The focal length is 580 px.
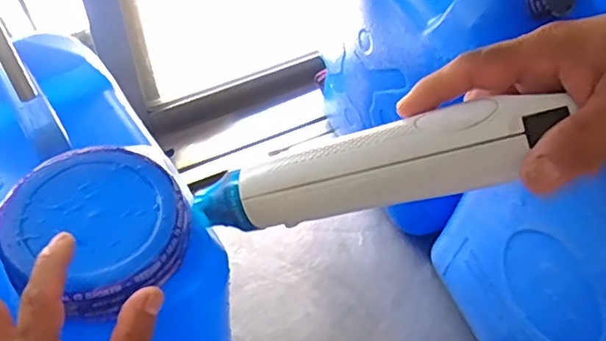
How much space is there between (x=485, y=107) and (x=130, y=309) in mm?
222

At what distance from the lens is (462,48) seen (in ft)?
1.900

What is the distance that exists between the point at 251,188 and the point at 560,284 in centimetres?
35.3

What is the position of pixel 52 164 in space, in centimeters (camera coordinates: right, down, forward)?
(-17.5, -0.4, 39.1)

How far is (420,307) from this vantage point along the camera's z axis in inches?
31.19

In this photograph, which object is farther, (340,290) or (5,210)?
(340,290)

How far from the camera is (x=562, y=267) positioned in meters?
0.539

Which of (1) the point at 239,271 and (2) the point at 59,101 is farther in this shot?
(1) the point at 239,271

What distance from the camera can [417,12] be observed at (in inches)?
24.67

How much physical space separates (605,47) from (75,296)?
30.4 cm

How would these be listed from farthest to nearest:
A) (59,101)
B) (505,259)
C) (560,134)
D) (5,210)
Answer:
(505,259)
(59,101)
(5,210)
(560,134)

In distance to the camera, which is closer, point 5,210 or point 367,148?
point 367,148

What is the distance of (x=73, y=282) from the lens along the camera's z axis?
33.8 centimetres

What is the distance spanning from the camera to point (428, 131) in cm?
30.0

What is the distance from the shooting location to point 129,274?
1.130ft

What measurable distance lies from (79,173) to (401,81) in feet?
1.290

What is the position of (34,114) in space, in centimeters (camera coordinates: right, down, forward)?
(-20.4, -4.3, 42.2)

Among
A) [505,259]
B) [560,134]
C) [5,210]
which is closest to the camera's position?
[560,134]

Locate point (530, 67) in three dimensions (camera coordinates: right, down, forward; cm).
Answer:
(10.7, -4.9, 28.8)

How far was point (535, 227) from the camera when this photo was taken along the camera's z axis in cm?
55.7

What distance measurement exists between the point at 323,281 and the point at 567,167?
21.91 inches

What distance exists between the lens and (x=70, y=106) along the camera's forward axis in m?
0.502

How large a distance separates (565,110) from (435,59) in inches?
12.96
